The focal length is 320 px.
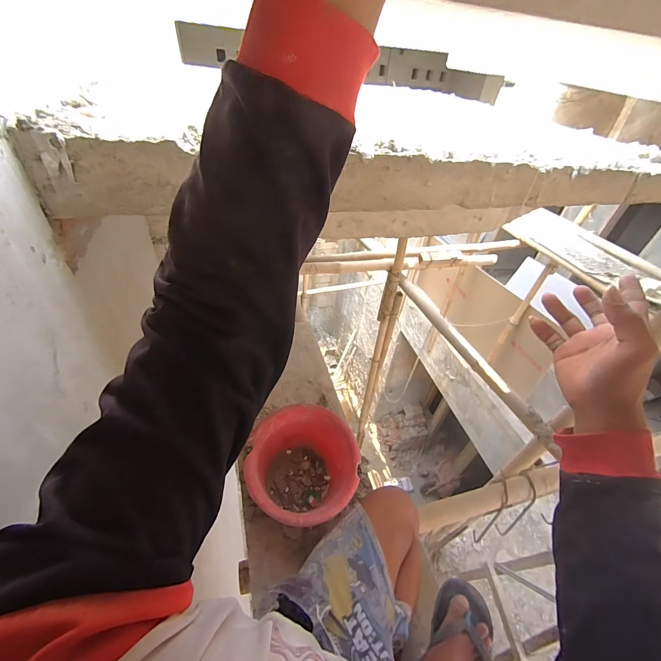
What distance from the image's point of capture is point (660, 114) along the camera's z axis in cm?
123.1

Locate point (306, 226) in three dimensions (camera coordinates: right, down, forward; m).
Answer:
(-0.016, -0.068, 0.208)

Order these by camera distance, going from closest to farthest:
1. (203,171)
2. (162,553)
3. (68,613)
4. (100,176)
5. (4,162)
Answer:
(68,613) → (162,553) → (203,171) → (4,162) → (100,176)

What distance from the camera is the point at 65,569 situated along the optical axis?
14.0 centimetres

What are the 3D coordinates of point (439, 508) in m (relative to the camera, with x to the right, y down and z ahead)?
(0.328, 0.534, 0.959)

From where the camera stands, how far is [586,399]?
12.27 inches

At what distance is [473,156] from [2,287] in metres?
0.597

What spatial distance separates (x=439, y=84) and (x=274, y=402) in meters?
1.370

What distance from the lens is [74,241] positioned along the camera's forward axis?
42.7 centimetres

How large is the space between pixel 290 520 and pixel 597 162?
2.870 feet

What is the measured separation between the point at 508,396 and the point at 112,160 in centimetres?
158.5

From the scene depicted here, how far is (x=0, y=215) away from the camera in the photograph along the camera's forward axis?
28.5 centimetres

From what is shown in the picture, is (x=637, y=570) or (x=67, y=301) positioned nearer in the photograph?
(x=637, y=570)

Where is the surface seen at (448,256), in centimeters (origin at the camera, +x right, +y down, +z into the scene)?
(79.8, -49.8, 216.3)

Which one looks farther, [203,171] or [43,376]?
[43,376]

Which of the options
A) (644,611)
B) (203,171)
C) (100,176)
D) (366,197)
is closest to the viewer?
(203,171)

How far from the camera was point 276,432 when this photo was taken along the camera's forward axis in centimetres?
79.8

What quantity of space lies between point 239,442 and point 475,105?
148.2 cm

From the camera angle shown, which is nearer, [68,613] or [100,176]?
[68,613]

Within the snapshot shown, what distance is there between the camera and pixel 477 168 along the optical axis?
1.605 feet

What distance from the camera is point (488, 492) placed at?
99.8 centimetres

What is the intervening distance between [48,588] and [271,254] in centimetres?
19.0

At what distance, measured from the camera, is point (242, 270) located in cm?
20.1
